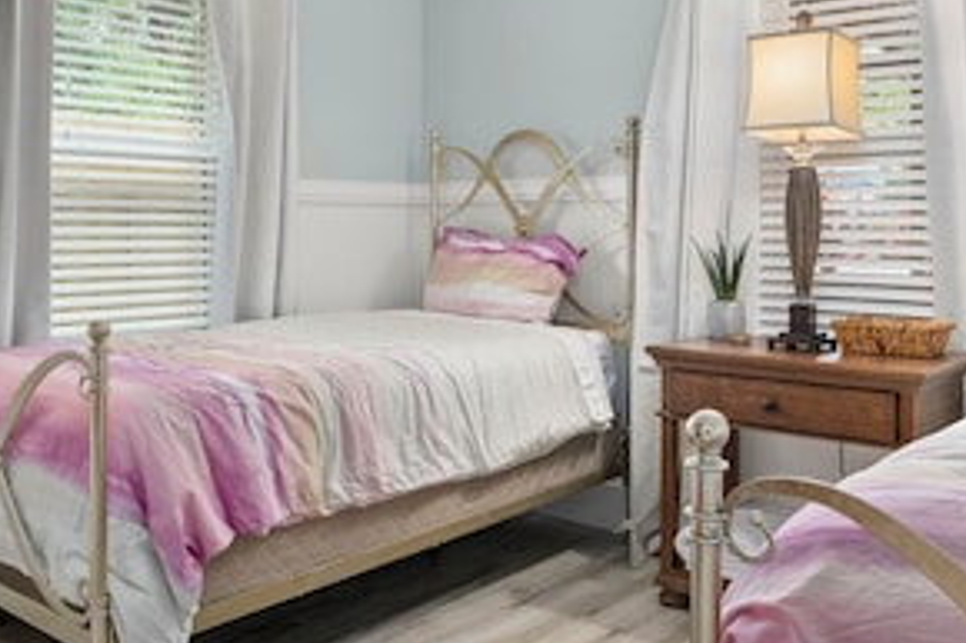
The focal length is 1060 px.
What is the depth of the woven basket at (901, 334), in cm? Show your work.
Edges: (833, 333), (953, 338)
Actual size ~ 34.8 cm
Size in the image = sqrt((953 - 833)**2 + (338 - 333)**2) = 120 px
Depth = focal length * actual size / size in the image = 1060 * 34.8 / 120 = 307.4 cm
